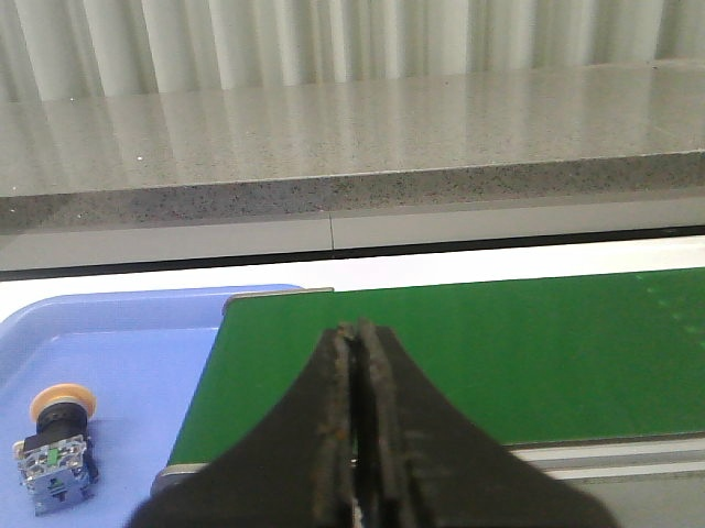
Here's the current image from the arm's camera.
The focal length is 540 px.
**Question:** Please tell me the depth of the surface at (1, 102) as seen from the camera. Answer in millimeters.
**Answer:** 1058mm.

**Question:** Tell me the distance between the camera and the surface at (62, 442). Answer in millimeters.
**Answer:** 324mm.

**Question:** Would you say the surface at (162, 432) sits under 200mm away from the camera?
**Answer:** No.

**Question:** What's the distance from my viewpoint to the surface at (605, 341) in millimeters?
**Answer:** 315mm.

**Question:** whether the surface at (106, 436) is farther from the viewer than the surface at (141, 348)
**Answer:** No.

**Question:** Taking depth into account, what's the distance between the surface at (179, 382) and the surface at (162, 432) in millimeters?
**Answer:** 49mm.

